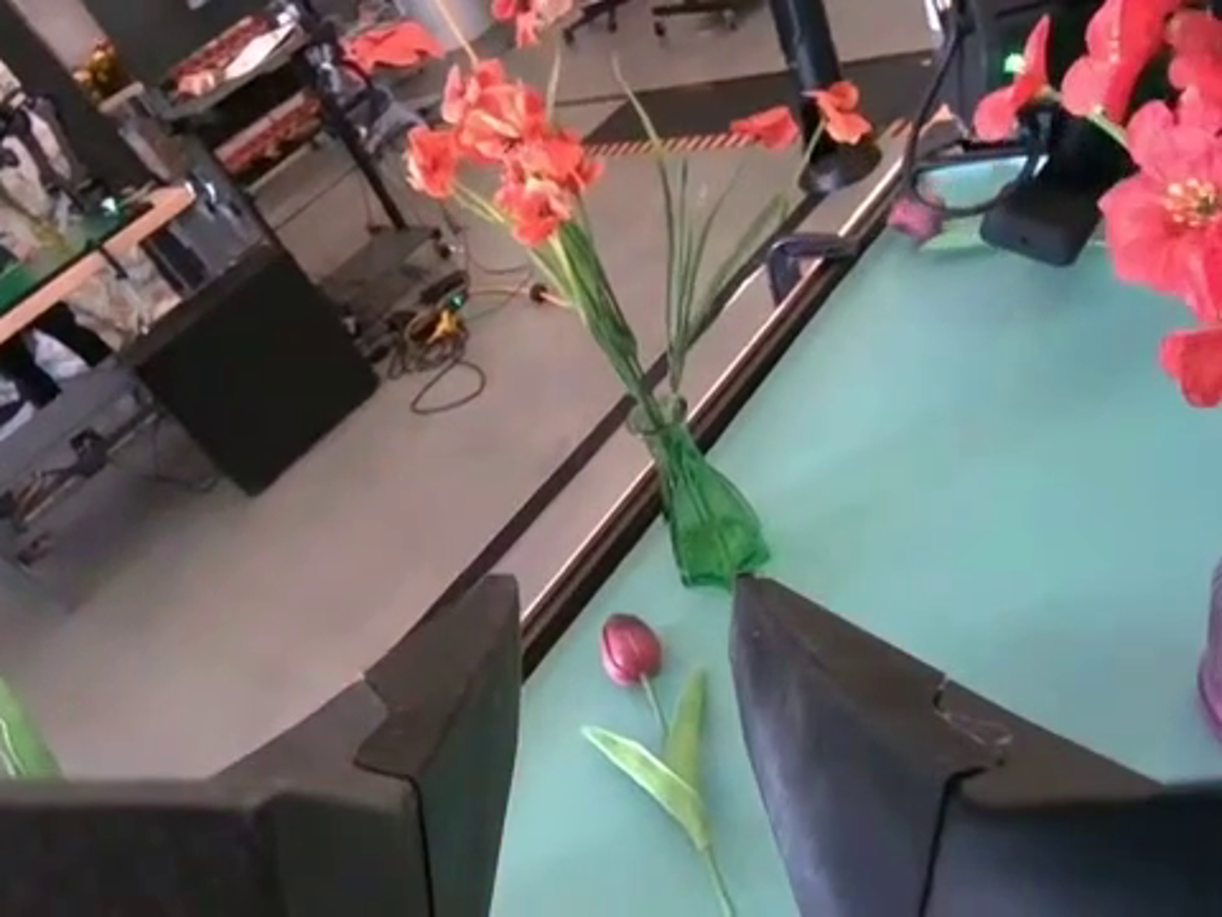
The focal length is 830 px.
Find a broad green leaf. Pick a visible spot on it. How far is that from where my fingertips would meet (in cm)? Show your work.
Where the fingertips would meet: pixel (628, 611), depth ~ 11.0 cm
Broad green leaf: pixel (642, 767), depth ~ 44.2 cm
Forward = object depth - fingertip depth = 44.2 - 11.0 = 33.2 cm
Right of the fingertips ~ 3.8 cm
Down from the fingertips ~ 14.3 cm
Total distance = sqrt(forward**2 + right**2 + down**2) = sqrt(33.2**2 + 3.8**2 + 14.3**2) = 36.3 cm
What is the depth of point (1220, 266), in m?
0.18
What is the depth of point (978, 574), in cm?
45.5
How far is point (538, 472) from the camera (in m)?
2.15
